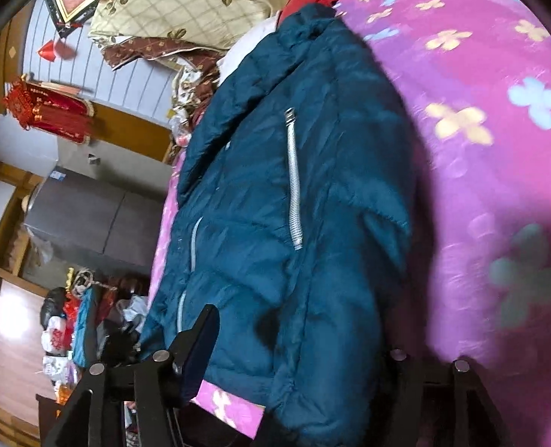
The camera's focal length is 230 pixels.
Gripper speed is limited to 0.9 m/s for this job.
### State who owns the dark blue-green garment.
Can't tell from the photo

### Please report the distance between the lens and the surface at column 98, row 207. (in meters) Reply in plain English.
It's about 1.284m away.

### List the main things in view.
Jacket, purple flowered cloth, black gripper fingers, background clutter

### Give me the depth of the spot at column 93, row 216. (in meters) Reply in plain English.
I'd say 1.238m.

### What's the range from the camera to the surface at column 371, row 121 in meters? Reply in plain English.
0.118m, roughly.

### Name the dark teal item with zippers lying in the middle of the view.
A jacket

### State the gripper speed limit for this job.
The gripper speed limit is 0.9 m/s.

